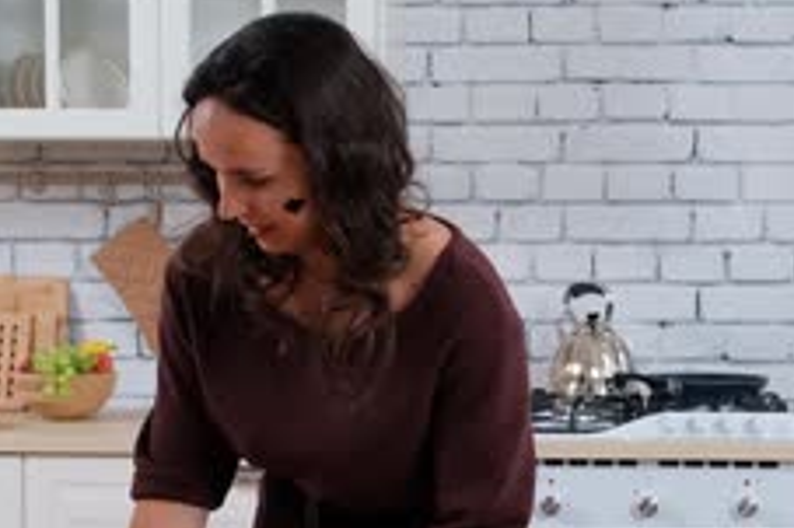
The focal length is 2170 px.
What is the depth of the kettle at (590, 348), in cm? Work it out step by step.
Edge pixels: (588, 280), (588, 400)
Physical span ≈ 23.2 cm
Span in the image = 400 - 280 = 120 px
Depth = focal length · physical span / span in the image = 2170 · 23.2 / 120 = 419.5 cm
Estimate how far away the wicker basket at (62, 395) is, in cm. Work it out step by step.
Edge pixels: (19, 389), (115, 387)
Physical span ≈ 18.6 cm
Span in the image = √((115 - 19)² + (389 - 387)²) = 96 px
Depth = focal length · physical span / span in the image = 2170 · 18.6 / 96 = 420.4 cm
